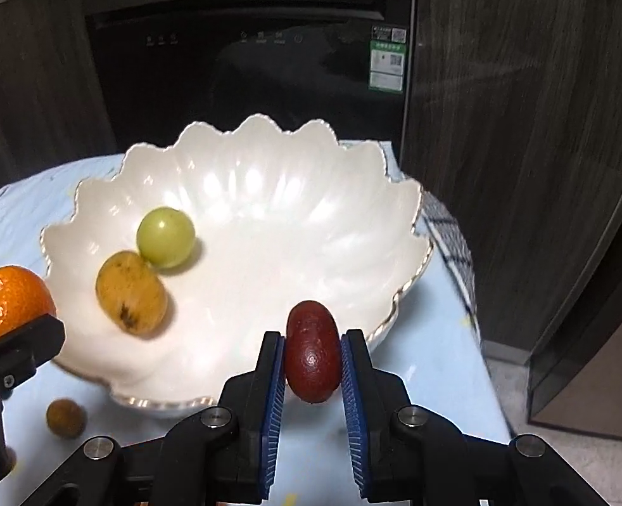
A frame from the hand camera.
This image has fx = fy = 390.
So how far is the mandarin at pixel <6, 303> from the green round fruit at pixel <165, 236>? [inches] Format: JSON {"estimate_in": 6.5}
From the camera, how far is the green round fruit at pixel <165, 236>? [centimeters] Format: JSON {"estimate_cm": 27.9}
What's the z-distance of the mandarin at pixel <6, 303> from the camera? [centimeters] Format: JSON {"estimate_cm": 11.8}
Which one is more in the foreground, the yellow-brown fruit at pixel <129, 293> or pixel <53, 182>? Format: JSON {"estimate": "yellow-brown fruit at pixel <129, 293>"}
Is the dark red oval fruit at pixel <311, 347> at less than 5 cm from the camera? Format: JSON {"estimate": false}
